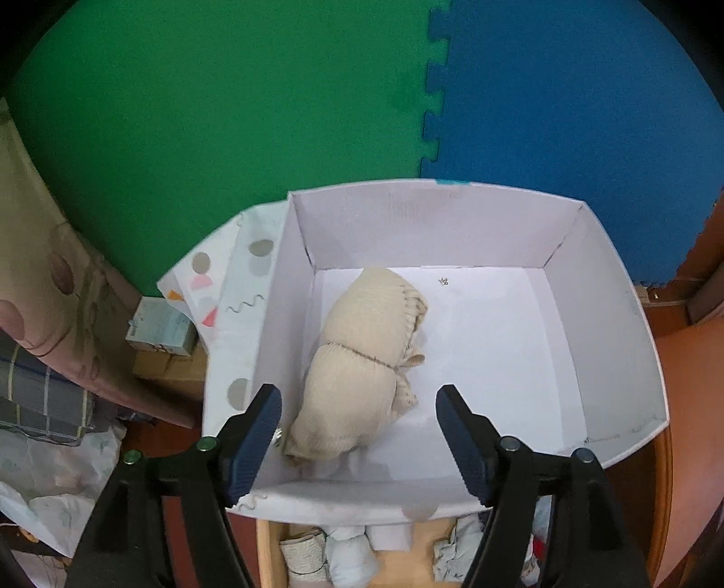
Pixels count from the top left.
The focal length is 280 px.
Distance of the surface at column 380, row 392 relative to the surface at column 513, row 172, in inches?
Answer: About 15.0 inches.
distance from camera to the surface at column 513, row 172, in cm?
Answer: 33.9 centimetres or so.
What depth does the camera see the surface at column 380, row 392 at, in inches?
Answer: Roughly 7.2 inches.
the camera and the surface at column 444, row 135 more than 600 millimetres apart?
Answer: Nope
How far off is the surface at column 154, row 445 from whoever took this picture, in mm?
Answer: That's 626 millimetres.
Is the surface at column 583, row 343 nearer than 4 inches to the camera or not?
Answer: Nope
